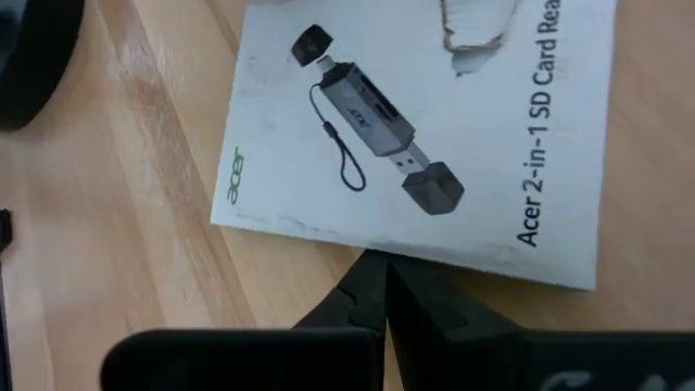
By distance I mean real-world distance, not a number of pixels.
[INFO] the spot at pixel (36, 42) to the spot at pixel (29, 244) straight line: 9.7 cm
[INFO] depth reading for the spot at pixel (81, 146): 16.0 cm
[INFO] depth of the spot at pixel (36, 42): 16.8 cm
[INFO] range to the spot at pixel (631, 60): 8.3 cm
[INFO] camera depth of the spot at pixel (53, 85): 17.6 cm
